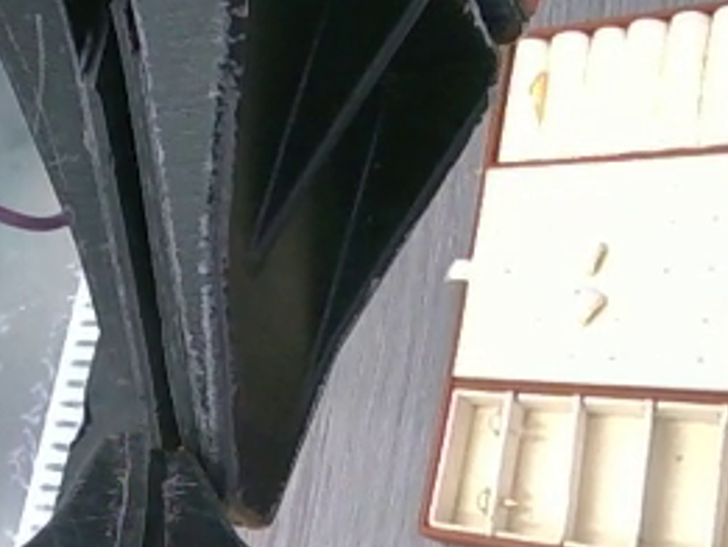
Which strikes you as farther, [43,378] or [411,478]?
[43,378]

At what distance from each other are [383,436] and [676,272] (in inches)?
5.20

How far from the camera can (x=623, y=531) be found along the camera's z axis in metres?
0.40

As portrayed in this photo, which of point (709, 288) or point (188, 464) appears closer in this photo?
point (188, 464)

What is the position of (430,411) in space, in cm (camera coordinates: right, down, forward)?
(2.6, 5.7, 45.6)

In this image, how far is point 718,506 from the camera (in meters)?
0.38

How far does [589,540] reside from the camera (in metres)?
0.40

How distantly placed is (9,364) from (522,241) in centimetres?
29.9

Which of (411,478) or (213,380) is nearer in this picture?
(213,380)

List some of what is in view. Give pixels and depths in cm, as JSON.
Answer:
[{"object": "open jewelry tray", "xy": [721, 269], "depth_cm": 40.1}]

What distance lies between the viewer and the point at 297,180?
0.15 m

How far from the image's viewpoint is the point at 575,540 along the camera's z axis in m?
0.40

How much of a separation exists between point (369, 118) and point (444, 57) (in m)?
0.01

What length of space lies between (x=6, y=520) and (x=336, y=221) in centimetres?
43.9

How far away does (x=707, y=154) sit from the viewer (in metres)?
0.42

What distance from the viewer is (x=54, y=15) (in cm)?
13.3

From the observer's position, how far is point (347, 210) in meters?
0.17

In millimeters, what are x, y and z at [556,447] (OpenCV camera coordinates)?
(69, 65, 418)
